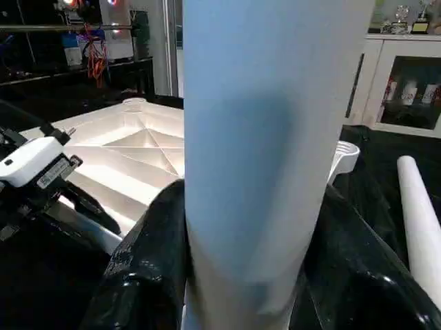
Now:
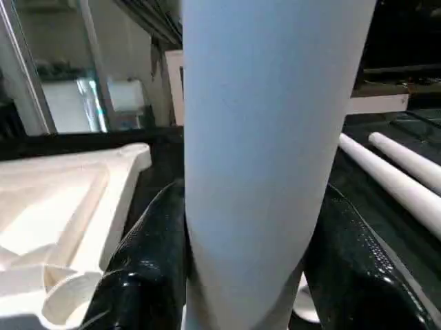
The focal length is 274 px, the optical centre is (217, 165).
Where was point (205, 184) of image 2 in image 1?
moved
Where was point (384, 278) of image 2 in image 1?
on the gripper
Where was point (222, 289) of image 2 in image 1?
moved
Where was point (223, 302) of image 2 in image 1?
moved
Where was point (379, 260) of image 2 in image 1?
on the gripper
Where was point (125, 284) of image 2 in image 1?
on the gripper
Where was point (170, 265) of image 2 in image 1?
on the gripper
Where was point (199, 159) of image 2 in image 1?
moved
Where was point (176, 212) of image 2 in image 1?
on the gripper
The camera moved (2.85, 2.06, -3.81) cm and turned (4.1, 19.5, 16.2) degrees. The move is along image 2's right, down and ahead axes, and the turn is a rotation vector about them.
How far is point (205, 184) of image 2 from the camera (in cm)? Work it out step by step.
Same point in image 1: it moved, so can't triangulate
Estimated depth ≈ 6.1 cm
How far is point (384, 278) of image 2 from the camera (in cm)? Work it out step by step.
Same point in image 1: it moves with the camera, so can't triangulate
Estimated depth ≈ 5.2 cm
